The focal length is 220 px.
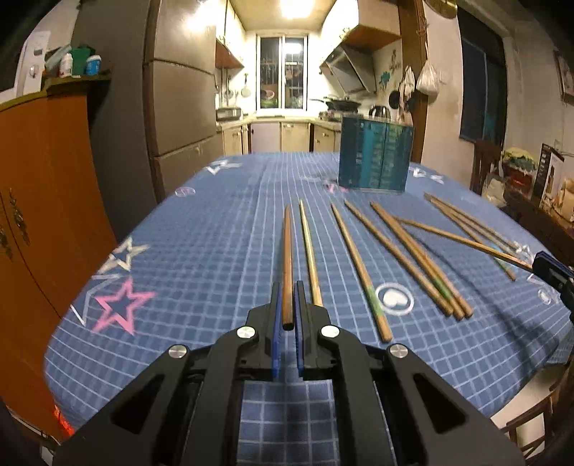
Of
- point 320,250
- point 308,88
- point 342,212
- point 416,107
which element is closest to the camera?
point 320,250

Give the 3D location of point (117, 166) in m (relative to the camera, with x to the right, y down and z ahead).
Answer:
(-0.650, -0.267, 0.613)

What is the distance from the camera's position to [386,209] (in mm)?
327

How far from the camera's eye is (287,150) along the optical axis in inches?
113.43

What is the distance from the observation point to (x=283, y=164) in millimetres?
562

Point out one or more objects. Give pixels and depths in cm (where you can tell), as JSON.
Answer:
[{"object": "blue checked tablecloth", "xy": [215, 229], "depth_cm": 27.0}, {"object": "orange cabinet", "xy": [43, 200]}, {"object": "teal utensil holder", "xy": [375, 157], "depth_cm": 36.1}, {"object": "dark brown chopstick", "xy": [288, 251]}]

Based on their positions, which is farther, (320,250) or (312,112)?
(312,112)

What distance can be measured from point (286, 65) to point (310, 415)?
3.822m

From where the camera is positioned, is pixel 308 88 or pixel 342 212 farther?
pixel 308 88

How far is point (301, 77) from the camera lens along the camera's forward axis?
2.818 m

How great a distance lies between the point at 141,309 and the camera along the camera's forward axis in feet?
0.503

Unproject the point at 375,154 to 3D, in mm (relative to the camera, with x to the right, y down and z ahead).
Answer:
(157, -150, 358)

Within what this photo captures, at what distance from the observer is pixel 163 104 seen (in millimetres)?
554

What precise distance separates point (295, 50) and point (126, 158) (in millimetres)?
3347

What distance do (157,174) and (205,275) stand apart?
629mm

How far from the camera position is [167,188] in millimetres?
683

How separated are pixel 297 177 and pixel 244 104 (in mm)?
3161

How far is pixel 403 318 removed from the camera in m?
0.150
